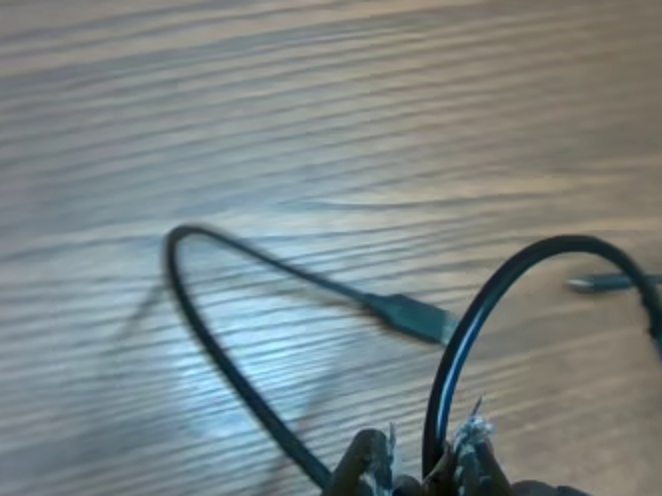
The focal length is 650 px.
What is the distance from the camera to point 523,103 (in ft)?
1.080

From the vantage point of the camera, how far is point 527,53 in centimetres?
34.0

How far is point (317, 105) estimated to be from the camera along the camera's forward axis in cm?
29.8

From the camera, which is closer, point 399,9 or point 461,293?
point 461,293

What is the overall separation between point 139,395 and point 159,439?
1.7 cm

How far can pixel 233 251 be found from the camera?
27.0cm

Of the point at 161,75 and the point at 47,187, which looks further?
the point at 161,75

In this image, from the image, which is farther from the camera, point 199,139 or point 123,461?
point 199,139

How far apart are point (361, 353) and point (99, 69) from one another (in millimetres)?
157

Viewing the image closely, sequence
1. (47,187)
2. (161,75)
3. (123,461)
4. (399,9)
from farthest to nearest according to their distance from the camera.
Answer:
(399,9), (161,75), (47,187), (123,461)

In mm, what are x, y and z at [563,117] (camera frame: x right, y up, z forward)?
(124, 70, 333)

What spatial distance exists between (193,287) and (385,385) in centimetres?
8.6

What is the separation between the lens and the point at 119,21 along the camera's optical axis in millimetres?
287

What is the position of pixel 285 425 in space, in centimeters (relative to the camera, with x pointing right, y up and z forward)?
(-1.6, -6.7, 25.4)

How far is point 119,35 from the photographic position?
0.285 meters

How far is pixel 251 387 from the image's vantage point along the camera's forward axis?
256 mm

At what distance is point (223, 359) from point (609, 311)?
185 millimetres

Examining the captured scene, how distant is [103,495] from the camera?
0.235m

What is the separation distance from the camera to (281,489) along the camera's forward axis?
0.248 meters

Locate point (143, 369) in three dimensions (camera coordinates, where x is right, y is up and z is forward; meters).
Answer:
(-0.067, -0.044, 0.249)

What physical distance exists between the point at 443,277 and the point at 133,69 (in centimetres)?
15.7

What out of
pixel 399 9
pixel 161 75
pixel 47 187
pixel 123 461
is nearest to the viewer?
pixel 123 461

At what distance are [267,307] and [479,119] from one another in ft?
0.468
